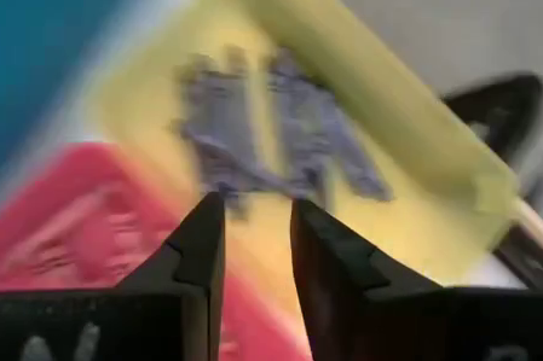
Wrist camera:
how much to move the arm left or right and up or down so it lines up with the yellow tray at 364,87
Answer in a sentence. Aiming the tool tip at the yellow tray at 364,87 without moving forward requires 7.5 centimeters to the right and 0.8 centimeters up.
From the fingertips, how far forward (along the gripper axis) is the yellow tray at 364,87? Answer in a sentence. The forward offset of the yellow tray at 364,87 from the gripper's fingertips along the gripper's pointing direction is 13.6 centimeters.
